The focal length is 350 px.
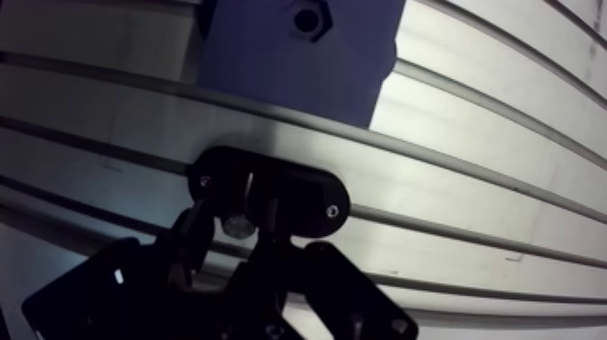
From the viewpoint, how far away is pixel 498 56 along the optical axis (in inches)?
7.94

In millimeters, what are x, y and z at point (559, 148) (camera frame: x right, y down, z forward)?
(215, -25, 227)

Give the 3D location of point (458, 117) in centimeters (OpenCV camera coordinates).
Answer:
(10.7, -4.2, 21.5)

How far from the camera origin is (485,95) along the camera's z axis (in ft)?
0.71

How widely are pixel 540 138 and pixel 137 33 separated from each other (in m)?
0.30

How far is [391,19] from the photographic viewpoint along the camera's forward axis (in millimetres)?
129

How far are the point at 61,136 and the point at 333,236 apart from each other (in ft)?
0.69

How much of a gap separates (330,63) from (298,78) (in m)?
0.01

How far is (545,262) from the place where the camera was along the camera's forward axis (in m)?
0.26

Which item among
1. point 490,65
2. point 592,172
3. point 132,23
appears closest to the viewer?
point 132,23

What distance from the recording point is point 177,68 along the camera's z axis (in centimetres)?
19.5

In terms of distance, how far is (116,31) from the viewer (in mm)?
184

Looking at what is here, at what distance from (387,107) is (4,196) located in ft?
1.02

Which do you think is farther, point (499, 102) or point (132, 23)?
point (499, 102)

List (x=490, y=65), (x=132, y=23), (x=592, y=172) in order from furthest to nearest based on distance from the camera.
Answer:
1. (x=592, y=172)
2. (x=490, y=65)
3. (x=132, y=23)

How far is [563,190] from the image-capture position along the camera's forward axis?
23.9 cm

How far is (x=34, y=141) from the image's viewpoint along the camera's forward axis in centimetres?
20.1

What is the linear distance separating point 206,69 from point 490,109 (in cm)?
19.4

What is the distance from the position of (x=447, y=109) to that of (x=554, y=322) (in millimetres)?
291

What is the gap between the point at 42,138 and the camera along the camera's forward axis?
0.661 feet

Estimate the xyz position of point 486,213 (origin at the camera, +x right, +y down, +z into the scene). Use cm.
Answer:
(14.5, 2.7, 24.0)

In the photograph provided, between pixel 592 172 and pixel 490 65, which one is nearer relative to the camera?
pixel 490 65
